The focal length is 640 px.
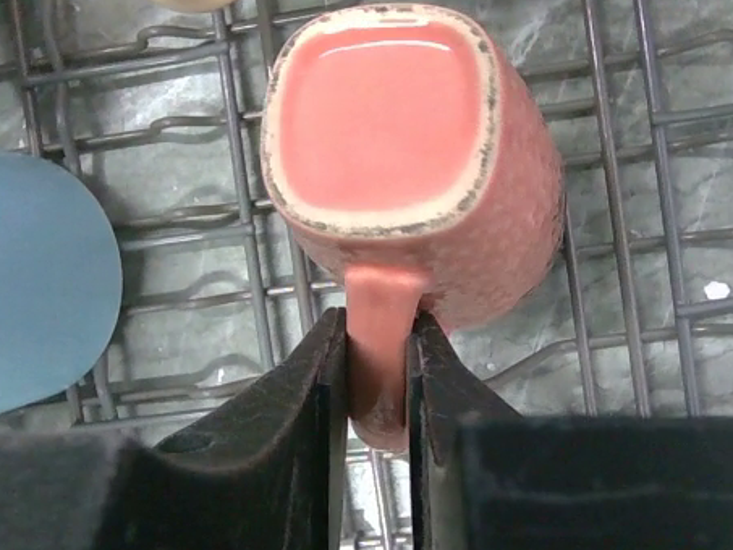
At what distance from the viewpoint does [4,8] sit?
0.22 meters

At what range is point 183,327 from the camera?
0.728 ft

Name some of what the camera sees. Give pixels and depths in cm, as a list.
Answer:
- salmon mug (405,165): 10.8 cm
- dish rack (623,270): 19.5 cm

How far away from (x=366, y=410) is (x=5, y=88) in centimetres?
17.9

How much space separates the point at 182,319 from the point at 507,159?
0.14 m

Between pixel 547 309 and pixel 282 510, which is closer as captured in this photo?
pixel 282 510

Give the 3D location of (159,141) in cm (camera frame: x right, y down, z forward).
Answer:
(-7.0, -4.5, 21.7)

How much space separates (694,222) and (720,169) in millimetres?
18

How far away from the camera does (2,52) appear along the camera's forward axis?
0.729ft

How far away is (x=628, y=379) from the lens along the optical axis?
0.20 m

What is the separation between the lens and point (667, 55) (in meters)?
0.19

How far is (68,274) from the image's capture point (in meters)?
0.19

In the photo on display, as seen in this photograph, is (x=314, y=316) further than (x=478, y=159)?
Yes

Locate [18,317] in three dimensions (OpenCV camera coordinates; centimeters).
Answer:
(-9.1, 1.1, 17.3)

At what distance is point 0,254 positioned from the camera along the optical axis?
168 millimetres

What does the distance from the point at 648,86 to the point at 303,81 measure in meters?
0.13

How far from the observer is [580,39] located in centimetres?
19.4

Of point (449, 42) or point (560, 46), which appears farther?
point (560, 46)
